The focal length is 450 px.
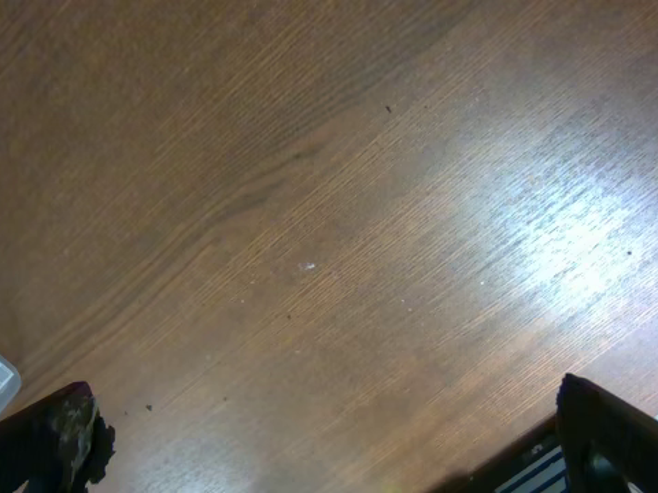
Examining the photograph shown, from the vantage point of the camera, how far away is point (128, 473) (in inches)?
14.64

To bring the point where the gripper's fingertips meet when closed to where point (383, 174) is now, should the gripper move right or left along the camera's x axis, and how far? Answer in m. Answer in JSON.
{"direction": "right", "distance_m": 0.042}

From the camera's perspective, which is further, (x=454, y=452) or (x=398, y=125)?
(x=454, y=452)

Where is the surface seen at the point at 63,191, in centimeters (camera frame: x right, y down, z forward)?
(-18.2, -3.8, 29.5)

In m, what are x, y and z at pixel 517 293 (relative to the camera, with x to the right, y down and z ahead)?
(0.147, 0.037, 0.354)

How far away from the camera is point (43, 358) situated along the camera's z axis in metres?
0.332

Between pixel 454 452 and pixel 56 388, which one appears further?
pixel 454 452

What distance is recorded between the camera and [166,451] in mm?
368

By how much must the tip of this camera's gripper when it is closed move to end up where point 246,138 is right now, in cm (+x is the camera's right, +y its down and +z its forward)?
(-5.2, -10.7, 20.2)

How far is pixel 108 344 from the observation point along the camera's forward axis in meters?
0.333

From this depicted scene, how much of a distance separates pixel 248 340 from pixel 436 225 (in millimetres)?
167

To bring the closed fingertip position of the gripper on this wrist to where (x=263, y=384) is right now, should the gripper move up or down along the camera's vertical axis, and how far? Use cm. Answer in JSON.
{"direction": "down", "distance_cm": 7.7}

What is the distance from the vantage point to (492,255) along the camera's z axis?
1.121 feet

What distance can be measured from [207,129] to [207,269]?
0.327ft

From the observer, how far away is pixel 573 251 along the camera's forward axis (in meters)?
0.348

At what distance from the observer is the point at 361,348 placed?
356mm

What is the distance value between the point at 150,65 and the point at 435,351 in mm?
296

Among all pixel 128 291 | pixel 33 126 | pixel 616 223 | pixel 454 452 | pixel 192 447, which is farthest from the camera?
pixel 454 452

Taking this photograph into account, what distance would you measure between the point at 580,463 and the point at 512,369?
12.48 inches

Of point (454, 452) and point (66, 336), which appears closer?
point (66, 336)

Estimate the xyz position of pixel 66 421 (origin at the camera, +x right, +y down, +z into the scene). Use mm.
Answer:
(-46, 31, 76)

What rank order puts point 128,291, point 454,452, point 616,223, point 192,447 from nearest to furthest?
point 128,291, point 616,223, point 192,447, point 454,452

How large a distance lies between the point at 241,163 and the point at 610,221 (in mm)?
277

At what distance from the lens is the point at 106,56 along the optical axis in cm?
27.3

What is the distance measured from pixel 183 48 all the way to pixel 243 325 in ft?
0.650

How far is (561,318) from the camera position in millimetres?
365

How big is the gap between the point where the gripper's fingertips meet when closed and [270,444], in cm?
31.5
